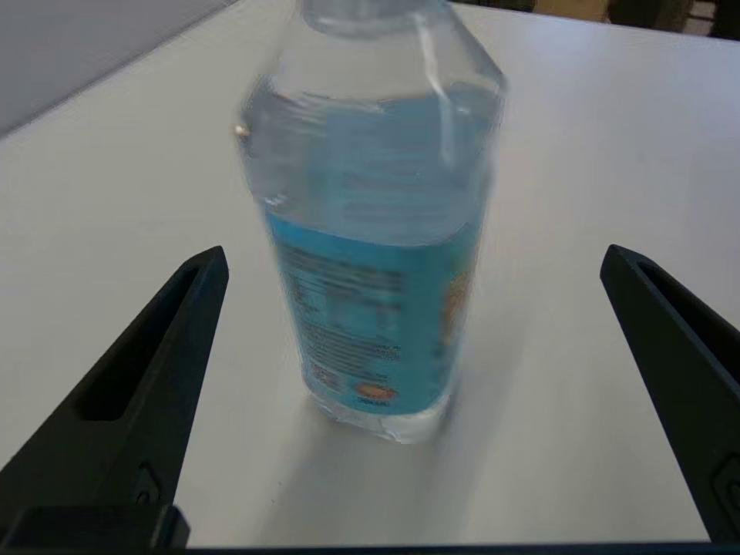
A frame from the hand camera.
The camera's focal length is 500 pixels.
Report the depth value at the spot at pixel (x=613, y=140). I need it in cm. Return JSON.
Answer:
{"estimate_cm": 32.6}
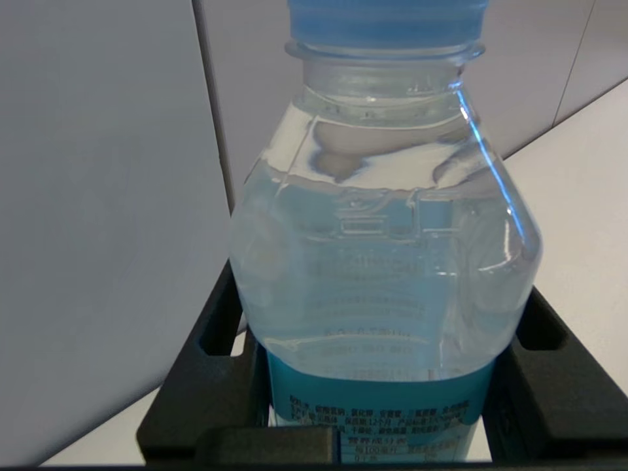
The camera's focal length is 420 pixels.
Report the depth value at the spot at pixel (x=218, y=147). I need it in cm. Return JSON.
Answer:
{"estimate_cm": 19.5}
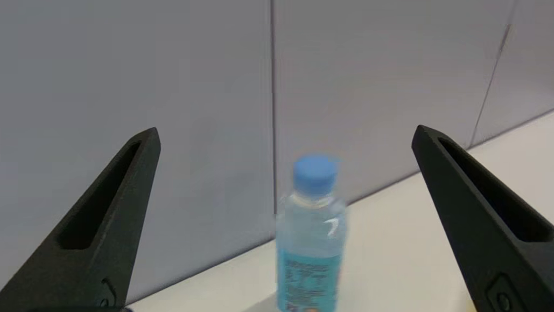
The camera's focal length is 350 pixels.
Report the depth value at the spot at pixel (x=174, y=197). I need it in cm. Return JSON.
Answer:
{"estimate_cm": 33.9}
